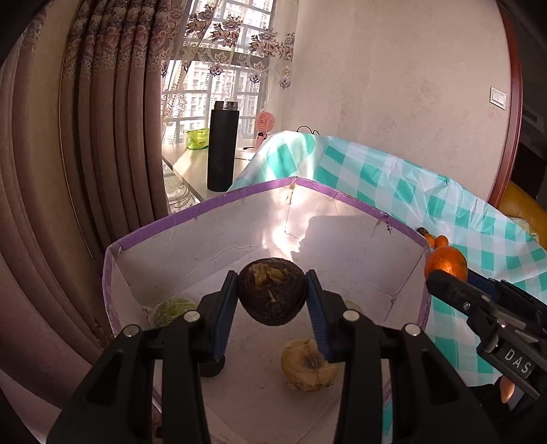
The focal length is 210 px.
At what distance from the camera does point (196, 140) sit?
81.5cm

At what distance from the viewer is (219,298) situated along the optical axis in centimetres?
8.9

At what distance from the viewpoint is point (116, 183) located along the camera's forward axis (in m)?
0.54

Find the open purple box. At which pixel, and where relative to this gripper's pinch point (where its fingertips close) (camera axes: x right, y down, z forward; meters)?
[239,200], offset (-0.047, -0.068, 0.157)

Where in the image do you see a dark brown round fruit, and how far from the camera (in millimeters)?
(271, 295), 106 millimeters

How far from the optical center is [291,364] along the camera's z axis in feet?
0.56

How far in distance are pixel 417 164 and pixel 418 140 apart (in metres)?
0.12

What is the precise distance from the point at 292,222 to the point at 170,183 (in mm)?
1094

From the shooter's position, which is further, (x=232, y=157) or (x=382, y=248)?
(x=232, y=157)

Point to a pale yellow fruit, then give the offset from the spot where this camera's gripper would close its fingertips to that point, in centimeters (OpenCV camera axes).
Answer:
(309,365), offset (3.6, 10.4, 4.0)

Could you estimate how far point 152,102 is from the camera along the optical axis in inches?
20.25

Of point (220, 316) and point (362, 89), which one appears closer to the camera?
point (220, 316)

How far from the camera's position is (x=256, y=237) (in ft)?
1.15

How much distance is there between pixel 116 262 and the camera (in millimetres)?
165

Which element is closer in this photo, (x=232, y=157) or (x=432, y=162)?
(x=232, y=157)

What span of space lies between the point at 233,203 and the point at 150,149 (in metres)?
0.53

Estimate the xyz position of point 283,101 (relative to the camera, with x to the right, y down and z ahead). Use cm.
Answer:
(5.8, -70.7, 106.5)

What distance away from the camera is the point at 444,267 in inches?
4.26

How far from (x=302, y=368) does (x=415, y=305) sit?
0.13 metres

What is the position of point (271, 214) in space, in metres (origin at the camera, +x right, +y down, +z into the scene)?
(-0.003, -0.017, 0.349)

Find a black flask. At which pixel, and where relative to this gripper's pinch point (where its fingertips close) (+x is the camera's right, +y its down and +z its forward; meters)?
[221,146], offset (-0.115, -0.210, 0.311)
